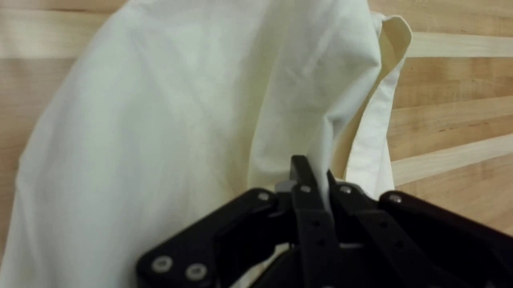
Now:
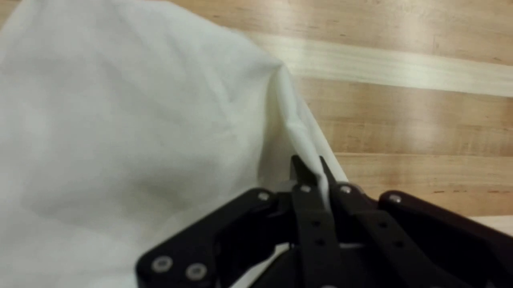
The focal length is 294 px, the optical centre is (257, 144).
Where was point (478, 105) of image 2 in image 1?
[456, 65]
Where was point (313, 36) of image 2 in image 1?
hidden
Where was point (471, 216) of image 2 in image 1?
[461, 146]
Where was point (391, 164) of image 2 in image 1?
[413, 115]
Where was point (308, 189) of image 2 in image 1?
on the gripper
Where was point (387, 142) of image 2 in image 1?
[408, 99]
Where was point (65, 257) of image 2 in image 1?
hidden
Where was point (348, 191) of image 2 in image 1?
on the gripper
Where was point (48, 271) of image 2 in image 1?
hidden
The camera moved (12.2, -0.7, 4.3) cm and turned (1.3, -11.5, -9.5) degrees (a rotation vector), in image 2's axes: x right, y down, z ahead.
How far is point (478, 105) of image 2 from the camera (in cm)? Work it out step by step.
Same point in image 1: (456, 65)
Lens distortion: small
Corrected for the turn = (456, 65) rotated by (-1.3, 11.5, 9.5) degrees = (568, 103)
Parallax in x = 568 - 478 = 90 px
Pixels from centre = 568 - 257 = 311 px
Depth = (focal length * move right - pixels from centre * move ahead) / parallax = (294 * 12.2 - 311 * 4.3) / 90 = (3586.8 - 1337.3) / 90 = 2249.5 / 90 = 25.0 cm
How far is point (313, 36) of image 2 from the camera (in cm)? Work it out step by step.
Same point in image 1: hidden, so can't triangulate
Depth: about 20.7 cm
